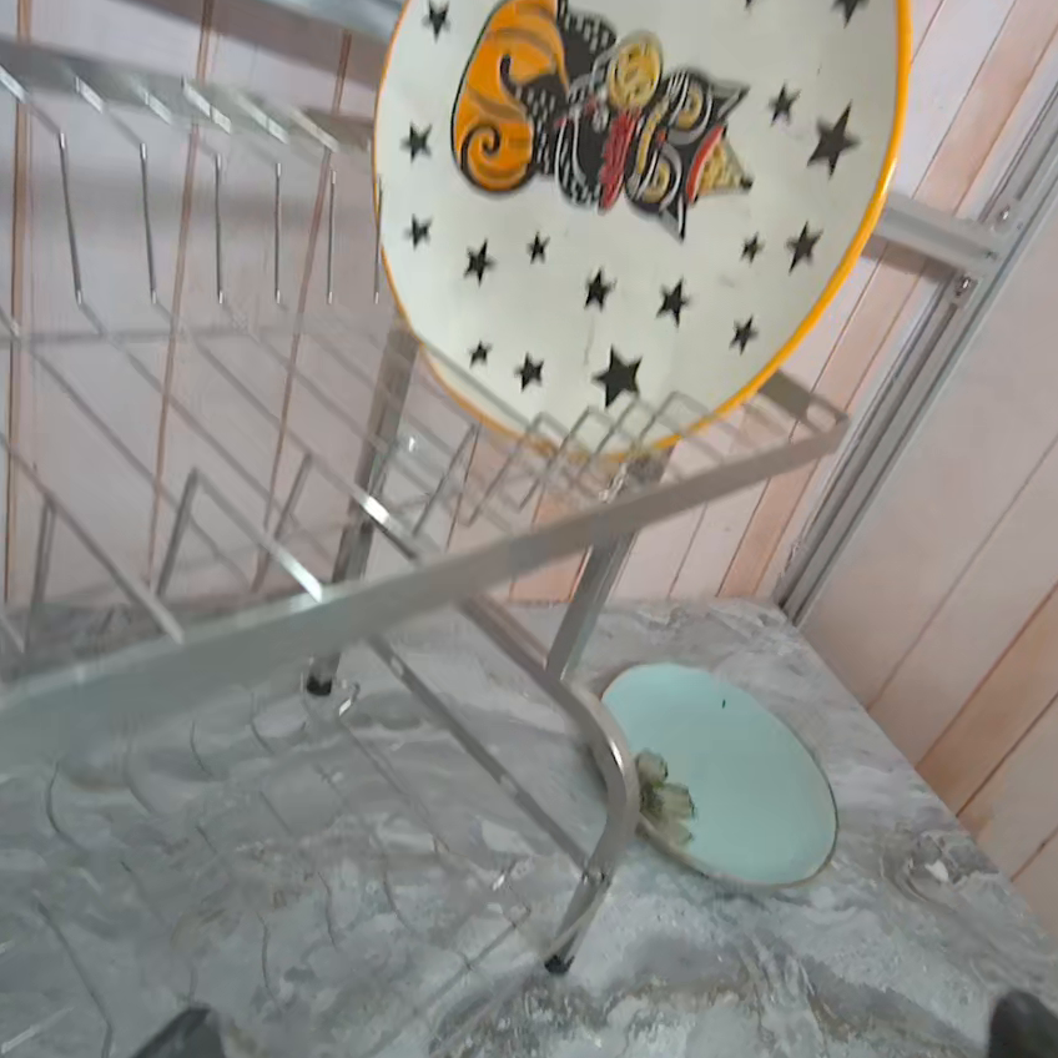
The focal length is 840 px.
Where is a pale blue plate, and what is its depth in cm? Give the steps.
Position in the image: (741, 764)
Endpoints: (694, 669), (761, 886)
Size in the image = √((761 − 694)² + (886 − 669)²) = 227 px
True size ≈ 17.4 cm
Depth = focal length × true size / size in the image = 840 × 17.4 / 227 = 64.4 cm
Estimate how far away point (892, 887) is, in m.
0.605
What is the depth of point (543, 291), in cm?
32.5
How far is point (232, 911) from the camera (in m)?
0.417
